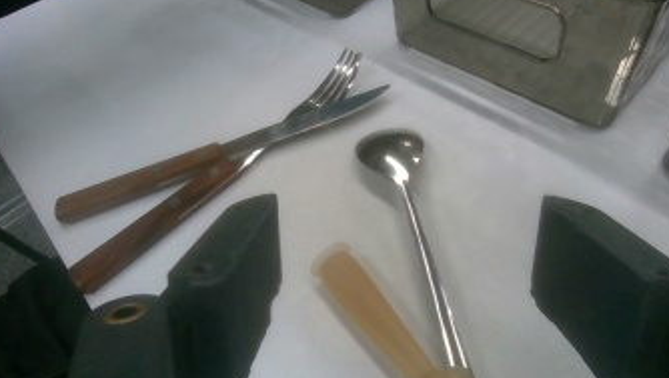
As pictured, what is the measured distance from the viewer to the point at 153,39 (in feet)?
1.204

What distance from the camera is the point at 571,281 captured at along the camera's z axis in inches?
3.17

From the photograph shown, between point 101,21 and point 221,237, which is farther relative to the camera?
point 101,21

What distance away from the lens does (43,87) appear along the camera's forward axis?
1.160ft

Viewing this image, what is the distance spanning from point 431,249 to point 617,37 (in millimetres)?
125

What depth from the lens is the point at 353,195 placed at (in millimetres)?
232

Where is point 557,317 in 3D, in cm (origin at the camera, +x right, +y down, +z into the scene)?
(4.6, 2.7, 8.6)

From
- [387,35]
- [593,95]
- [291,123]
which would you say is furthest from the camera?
[387,35]

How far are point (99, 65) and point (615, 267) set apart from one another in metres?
0.387

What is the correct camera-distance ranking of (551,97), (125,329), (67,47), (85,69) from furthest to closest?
(67,47)
(85,69)
(551,97)
(125,329)

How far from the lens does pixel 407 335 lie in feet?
0.558

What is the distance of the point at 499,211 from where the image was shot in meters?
0.208

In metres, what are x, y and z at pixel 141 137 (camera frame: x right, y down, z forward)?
(-0.125, -0.034, 0.294)

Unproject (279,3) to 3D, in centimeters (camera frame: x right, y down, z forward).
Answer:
(-4.5, -15.4, 36.5)

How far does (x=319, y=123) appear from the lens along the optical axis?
0.258 m

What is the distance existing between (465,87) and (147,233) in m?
0.200

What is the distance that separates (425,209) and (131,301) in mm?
167

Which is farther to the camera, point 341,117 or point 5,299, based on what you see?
point 5,299

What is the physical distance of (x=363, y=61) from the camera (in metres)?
0.299

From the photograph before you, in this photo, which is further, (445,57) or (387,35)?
(387,35)

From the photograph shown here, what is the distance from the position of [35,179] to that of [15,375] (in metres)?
0.117

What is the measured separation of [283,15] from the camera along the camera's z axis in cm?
35.3

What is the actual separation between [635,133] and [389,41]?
167mm
